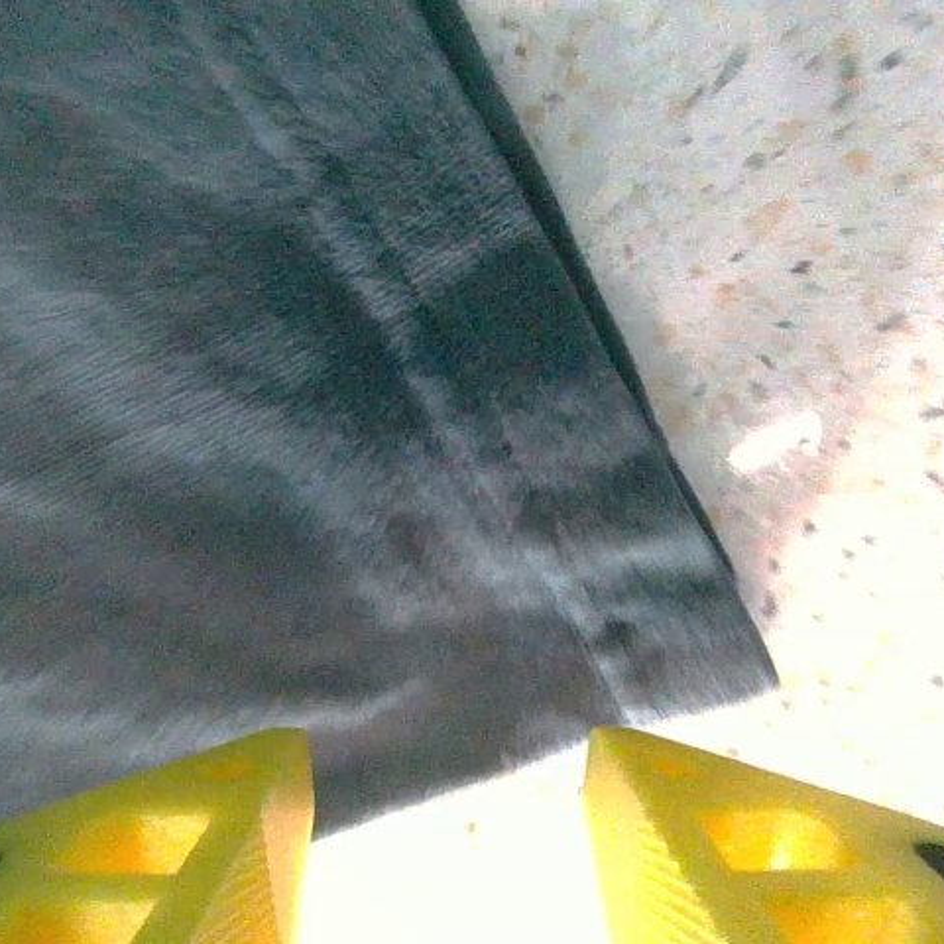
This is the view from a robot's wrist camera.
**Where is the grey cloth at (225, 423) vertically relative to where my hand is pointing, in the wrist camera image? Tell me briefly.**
Move 0.033 m up.

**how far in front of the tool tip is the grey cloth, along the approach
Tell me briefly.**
Around 0.028 m to go.

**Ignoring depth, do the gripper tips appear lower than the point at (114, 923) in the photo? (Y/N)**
N.

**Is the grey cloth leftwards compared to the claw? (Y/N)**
Y

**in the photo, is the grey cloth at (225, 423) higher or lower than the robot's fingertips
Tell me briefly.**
In the photo, the grey cloth at (225, 423) appears higher than the robot's fingertips.

